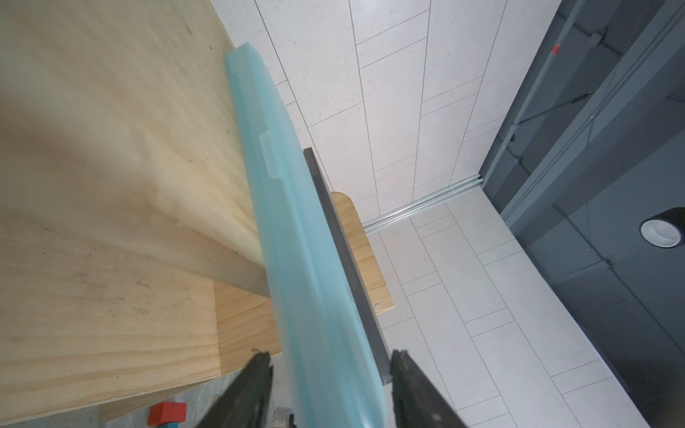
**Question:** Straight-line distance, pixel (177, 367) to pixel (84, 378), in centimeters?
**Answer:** 9.4 centimeters

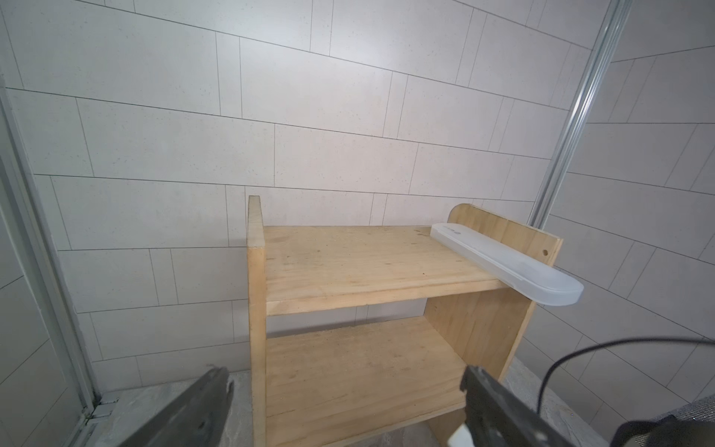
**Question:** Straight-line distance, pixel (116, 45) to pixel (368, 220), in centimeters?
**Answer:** 53.8 centimeters

